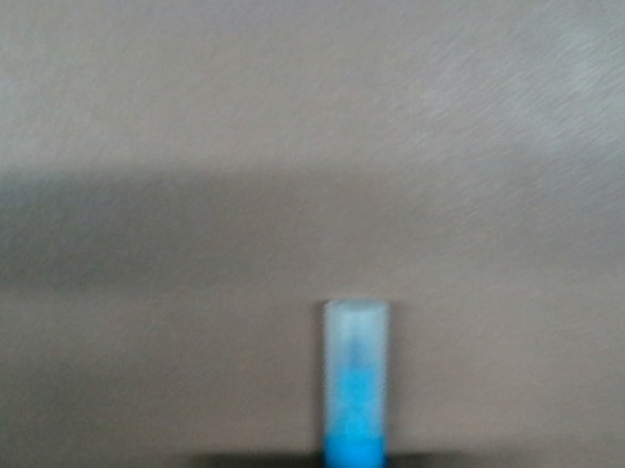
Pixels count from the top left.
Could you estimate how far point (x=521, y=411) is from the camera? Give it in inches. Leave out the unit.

6.2

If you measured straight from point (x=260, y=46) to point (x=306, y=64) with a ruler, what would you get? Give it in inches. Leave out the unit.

0.5

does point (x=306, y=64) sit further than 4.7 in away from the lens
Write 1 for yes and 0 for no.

1

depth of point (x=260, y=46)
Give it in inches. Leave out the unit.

5.9

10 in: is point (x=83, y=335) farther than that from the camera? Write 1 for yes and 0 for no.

0

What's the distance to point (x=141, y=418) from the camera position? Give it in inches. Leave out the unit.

6.4

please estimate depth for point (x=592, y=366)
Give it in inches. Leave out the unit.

6.1

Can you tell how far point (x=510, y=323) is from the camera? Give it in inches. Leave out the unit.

6.1

